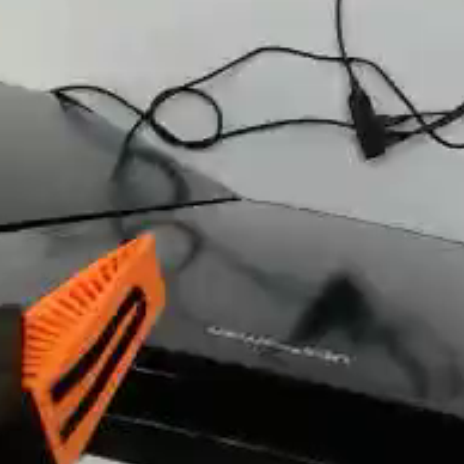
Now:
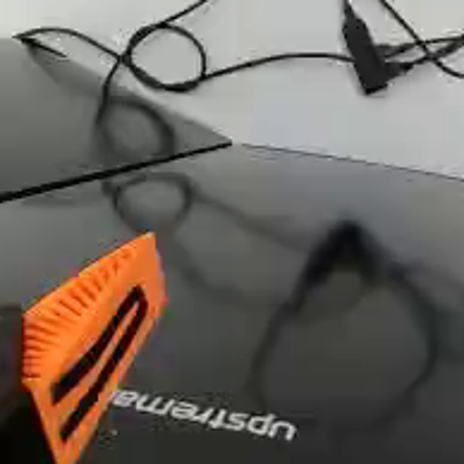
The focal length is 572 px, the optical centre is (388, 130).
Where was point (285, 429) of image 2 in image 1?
[348, 358]
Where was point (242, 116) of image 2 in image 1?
[251, 173]
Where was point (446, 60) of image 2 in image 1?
[439, 132]
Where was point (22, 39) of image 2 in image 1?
[55, 93]
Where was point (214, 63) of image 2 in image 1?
[229, 124]
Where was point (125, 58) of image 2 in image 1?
[148, 116]
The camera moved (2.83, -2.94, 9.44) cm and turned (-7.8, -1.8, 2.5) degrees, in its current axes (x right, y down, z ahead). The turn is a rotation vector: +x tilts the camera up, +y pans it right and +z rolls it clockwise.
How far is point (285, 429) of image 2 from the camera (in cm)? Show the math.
Same point in image 1: (348, 358)
Lens distortion: small
With the camera's turn undone = (348, 358) rotated by (7.8, 1.8, -2.5) degrees = (375, 273)
Parallax in y = 273 − 429 = -156 px
Pixels from centre = 273 − 130 = 143 px
Depth = (focal length × move down − pixels from centre × move ahead) ÷ parallax = (572 × (-2.94) − 143 × 9.44) ÷ (-156) = (-1681.68 − 1349.92) ÷ (-156) = -3031.6 ÷ (-156) = 19.4 cm
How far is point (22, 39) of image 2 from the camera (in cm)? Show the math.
Same point in image 1: (55, 93)
Lens distortion: small
With the camera's turn undone = (55, 93) rotated by (7.8, 1.8, -2.5) degrees = (70, 29)
Parallax in x = 70 − 22 = 48 px
Pixels from centre = 70 − 388 = -318 px
Depth = (focal length × move right − pixels from centre × move ahead) ÷ parallax = (572 × 2.83 − (-318) × 9.44) ÷ 48 = (1618.76 − (-3001.92)) ÷ 48 = 4620.68 ÷ 48 = 96.3 cm
